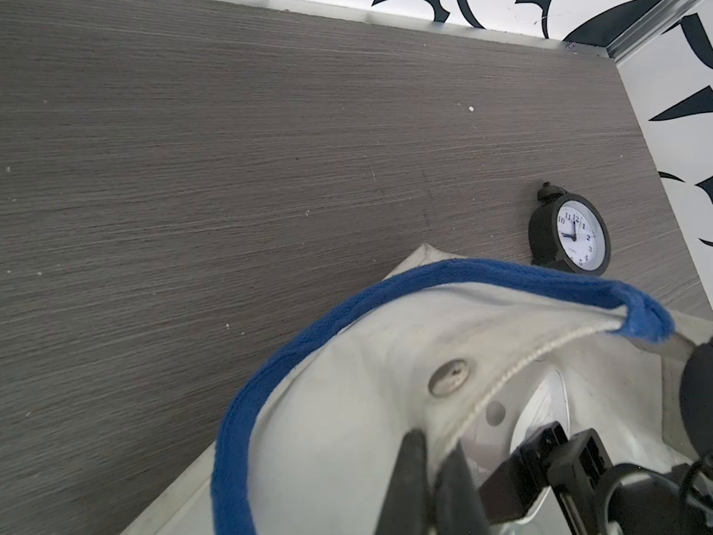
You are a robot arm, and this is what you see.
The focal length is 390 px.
In terms of depth, which comes first from the camera: the point at x=323, y=61 or the point at x=46, y=84? point at x=46, y=84
Straight-line distance, the point at x=46, y=84 to the point at x=347, y=244, in meters? Digits only. 0.257
How far does the camera sit from the point at x=39, y=190, in meters? Digits only. 0.317
Estimate how far from the lens the point at x=347, y=244 is. I need it in meters. Digits only. 0.383
